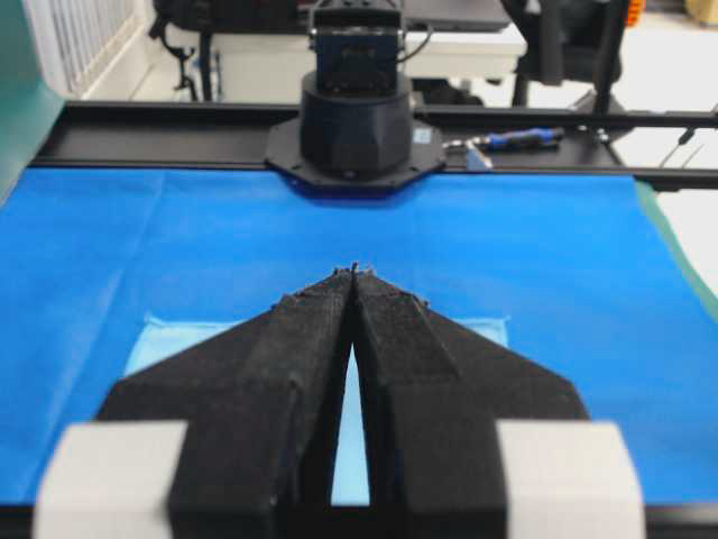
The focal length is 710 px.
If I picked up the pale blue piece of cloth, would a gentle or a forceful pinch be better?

Gentle

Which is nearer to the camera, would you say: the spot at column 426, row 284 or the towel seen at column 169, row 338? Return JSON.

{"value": "towel seen at column 169, row 338"}

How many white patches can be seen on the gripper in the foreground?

Two

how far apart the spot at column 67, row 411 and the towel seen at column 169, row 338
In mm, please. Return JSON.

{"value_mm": 40}

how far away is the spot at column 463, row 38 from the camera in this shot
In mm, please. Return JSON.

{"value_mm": 1268}

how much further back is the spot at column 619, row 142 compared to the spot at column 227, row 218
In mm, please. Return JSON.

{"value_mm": 200}

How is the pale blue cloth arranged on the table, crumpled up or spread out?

Spread out flat

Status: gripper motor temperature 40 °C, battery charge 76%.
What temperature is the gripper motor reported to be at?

The gripper motor is reported to be at 40 °C.

